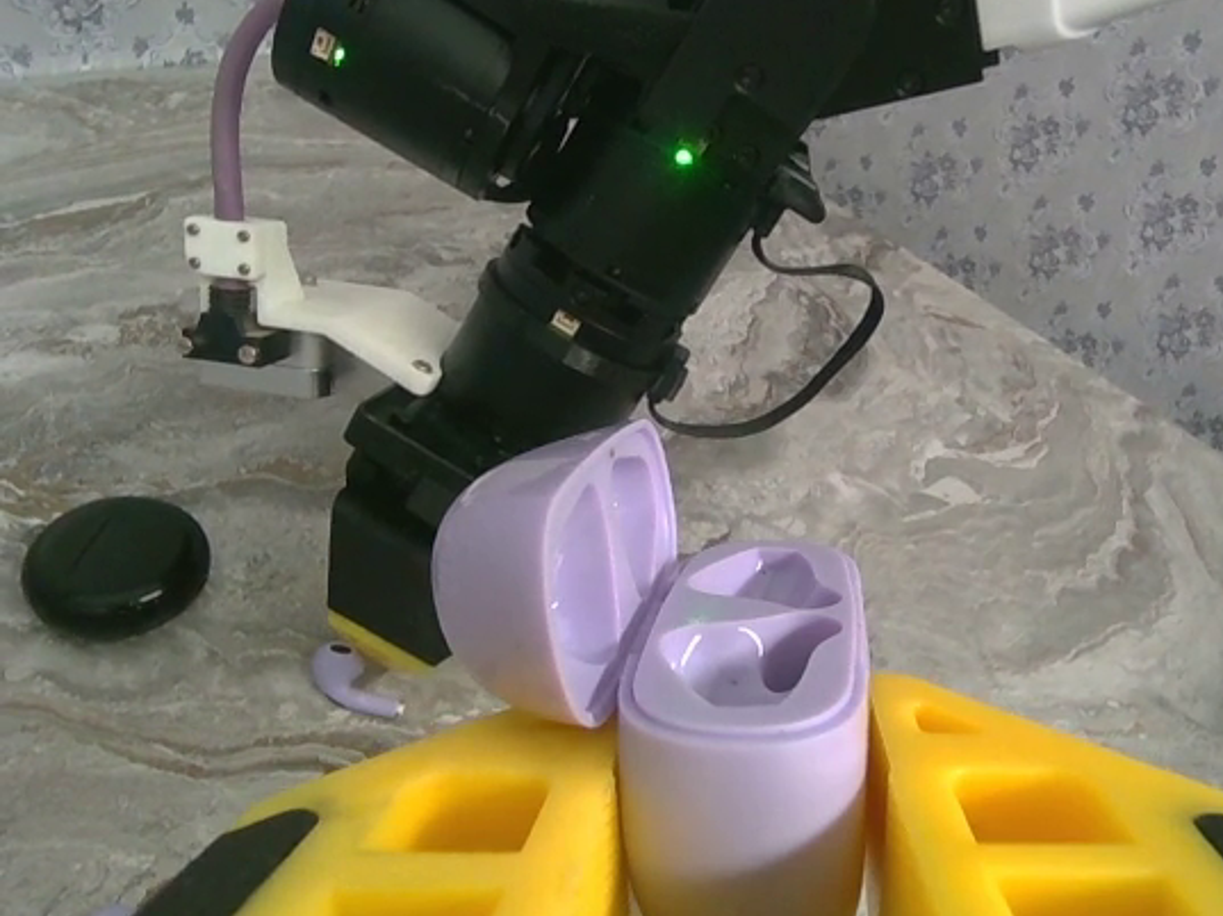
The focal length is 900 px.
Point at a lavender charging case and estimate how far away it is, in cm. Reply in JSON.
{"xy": [725, 659], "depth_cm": 8.0}
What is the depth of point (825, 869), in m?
0.07
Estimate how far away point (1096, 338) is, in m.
0.72
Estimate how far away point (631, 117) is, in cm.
21.1
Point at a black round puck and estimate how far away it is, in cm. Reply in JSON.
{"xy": [115, 568], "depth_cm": 27.1}
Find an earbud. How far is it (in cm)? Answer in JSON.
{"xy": [335, 666], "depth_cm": 29.2}
